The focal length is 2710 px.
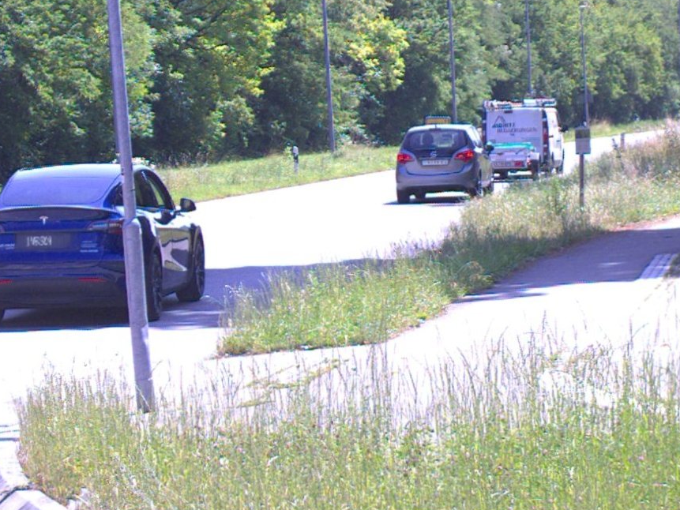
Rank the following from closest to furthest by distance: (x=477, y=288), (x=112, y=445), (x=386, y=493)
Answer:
1. (x=386, y=493)
2. (x=112, y=445)
3. (x=477, y=288)

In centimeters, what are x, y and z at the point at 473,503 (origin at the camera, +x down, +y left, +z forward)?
(76, -41, 837)

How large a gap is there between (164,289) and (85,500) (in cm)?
1551

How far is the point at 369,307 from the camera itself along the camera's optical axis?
73.8 feet

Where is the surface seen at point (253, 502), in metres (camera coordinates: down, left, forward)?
(0.88, 0.31, 9.68)

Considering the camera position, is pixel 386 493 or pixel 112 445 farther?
pixel 112 445

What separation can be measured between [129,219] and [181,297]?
3777 millimetres

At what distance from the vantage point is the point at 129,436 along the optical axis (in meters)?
11.6

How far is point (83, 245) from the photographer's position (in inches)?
1034

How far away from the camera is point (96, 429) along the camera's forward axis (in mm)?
11658

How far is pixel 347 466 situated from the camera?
385 inches

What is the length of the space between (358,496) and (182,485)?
1.11 meters

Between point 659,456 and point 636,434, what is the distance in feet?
5.68

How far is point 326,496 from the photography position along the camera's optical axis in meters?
9.44

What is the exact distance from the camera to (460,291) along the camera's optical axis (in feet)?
82.3

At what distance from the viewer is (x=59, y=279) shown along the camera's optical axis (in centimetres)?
2626

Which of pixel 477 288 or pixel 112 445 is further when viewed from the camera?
pixel 477 288

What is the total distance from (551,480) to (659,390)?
52.0 inches

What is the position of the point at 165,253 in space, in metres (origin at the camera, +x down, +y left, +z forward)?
(-0.02, 1.73, 26.79)

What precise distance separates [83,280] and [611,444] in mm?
17020

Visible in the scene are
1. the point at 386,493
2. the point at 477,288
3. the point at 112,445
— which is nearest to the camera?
the point at 386,493

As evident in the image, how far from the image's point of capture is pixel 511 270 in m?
28.4
